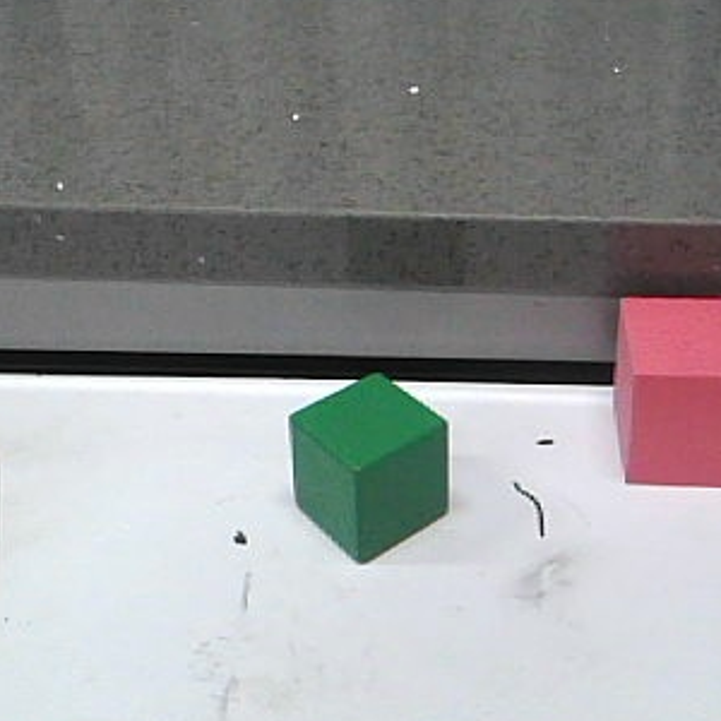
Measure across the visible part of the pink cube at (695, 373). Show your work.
True span ≈ 8.2 cm
Edge pixels: (695, 299), (695, 484)
Apparent span = 484 − 299 = 185 px
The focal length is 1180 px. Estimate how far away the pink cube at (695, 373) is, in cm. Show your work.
Distance = focal length × true span ÷ apparent span = 1180 × 8.2 ÷ 185 = 52.3 cm
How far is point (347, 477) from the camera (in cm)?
46.3
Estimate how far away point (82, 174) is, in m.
0.587
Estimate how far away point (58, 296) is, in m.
0.582
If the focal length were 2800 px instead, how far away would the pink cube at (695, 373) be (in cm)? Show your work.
Distance = focal length × true span ÷ apparent span = 2800 × 8.2 ÷ 185 = 124.1 cm
